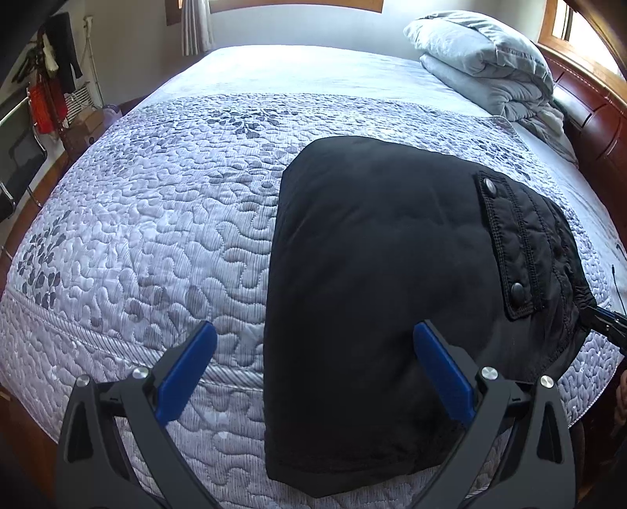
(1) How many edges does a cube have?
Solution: Twelve edges
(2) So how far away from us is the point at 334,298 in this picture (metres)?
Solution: Approximately 0.133 meters
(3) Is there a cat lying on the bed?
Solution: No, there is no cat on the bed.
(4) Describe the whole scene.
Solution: A folded black garment with a snap-button tab lies on a bed covered by a pale quilted spread with a leafy pattern. Dark gripper jaws with blue pads reach in from the bottom, and another dark gripper tip touches the garment from the right. Rolled-up bedding sits near a reddish-brown headboard, and a chair and hanging items are off to the left.
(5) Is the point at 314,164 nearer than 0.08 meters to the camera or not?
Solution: No
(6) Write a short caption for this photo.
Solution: A folded black garment lies on a quilted bed in front of a gripper with blue pads.
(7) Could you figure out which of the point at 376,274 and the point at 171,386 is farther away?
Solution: The point at 376,274
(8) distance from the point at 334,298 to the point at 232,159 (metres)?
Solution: Approximately 0.280 meters
